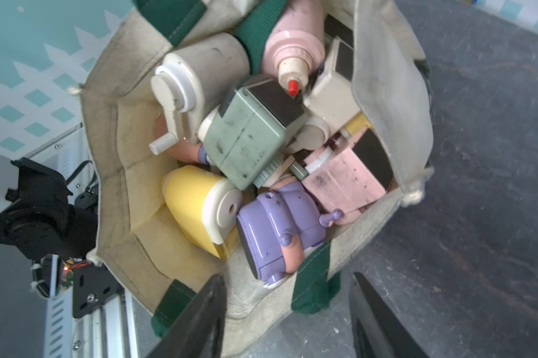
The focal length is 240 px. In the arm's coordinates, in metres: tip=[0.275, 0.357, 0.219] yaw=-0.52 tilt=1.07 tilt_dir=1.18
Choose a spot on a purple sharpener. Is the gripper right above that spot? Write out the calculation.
Purple sharpener: at (278, 233)
Where the gripper would land: (333, 316)
Offset right in the picture ≈ -0.030 m
Offset up in the picture ≈ 0.051 m
Picture right, in the arm's axes = (cos(yaw), sin(yaw)) = (cos(-0.52), sin(-0.52)) = (0.868, -0.497)
Picture up, in the arm's axes = (-sin(yaw), cos(yaw)) = (0.497, 0.868)
Move = offset right × picture right + offset up × picture up = -0.030 × (0.868, -0.497) + 0.051 × (0.497, 0.868) = (-0.001, 0.059) m
New position = tip + move = (0.275, 0.357) + (-0.001, 0.059) = (0.274, 0.416) m
Length of the move = √((-0.001)² + 0.059²) = 0.059 m
Lined up (within 0.02 m)? 0.059 ≥ 0.02, so no
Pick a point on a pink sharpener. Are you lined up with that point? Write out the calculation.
Pink sharpener: at (345, 180)
Where the gripper would land: (333, 316)
Offset right in the picture ≈ 0.029 m
Offset up in the picture ≈ 0.084 m
Picture right, in the arm's axes = (cos(yaw), sin(yaw)) = (cos(-0.52), sin(-0.52)) = (0.868, -0.497)
Picture up, in the arm's axes = (-sin(yaw), cos(yaw)) = (0.497, 0.868)
Move = offset right × picture right + offset up × picture up = 0.029 × (0.868, -0.497) + 0.084 × (0.497, 0.868) = (0.067, 0.058) m
New position = tip + move = (0.275, 0.357) + (0.067, 0.058) = (0.342, 0.415) m
Length of the move = √(0.067² + 0.058²) = 0.089 m
Lined up (within 0.02 m)? 0.089 ≥ 0.02, so no
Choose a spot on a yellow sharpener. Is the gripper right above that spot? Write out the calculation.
Yellow sharpener: at (197, 207)
Where the gripper would land: (333, 316)
Offset right in the picture ≈ -0.102 m
Offset up in the picture ≈ 0.073 m
Picture right, in the arm's axes = (cos(yaw), sin(yaw)) = (cos(-0.52), sin(-0.52)) = (0.868, -0.497)
Picture up, in the arm's axes = (-sin(yaw), cos(yaw)) = (0.497, 0.868)
Move = offset right × picture right + offset up × picture up = -0.102 × (0.868, -0.497) + 0.073 × (0.497, 0.868) = (-0.052, 0.114) m
New position = tip + move = (0.275, 0.357) + (-0.052, 0.114) = (0.223, 0.471) m
Length of the move = √((-0.052)² + 0.114²) = 0.125 m
Lined up (within 0.02 m)? 0.125 ≥ 0.02, so no
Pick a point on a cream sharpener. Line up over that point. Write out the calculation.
Cream sharpener: at (207, 66)
Where the gripper would land: (333, 316)
Offset right in the picture ≈ -0.067 m
Offset up in the picture ≈ 0.149 m
Picture right, in the arm's axes = (cos(yaw), sin(yaw)) = (cos(-0.52), sin(-0.52)) = (0.868, -0.497)
Picture up, in the arm's axes = (-sin(yaw), cos(yaw)) = (0.497, 0.868)
Move = offset right × picture right + offset up × picture up = -0.067 × (0.868, -0.497) + 0.149 × (0.497, 0.868) = (0.016, 0.163) m
New position = tip + move = (0.275, 0.357) + (0.016, 0.163) = (0.291, 0.520) m
Length of the move = √(0.016² + 0.163²) = 0.164 m
Already lined up (within 0.02 m)? 0.164 ≥ 0.02, so no
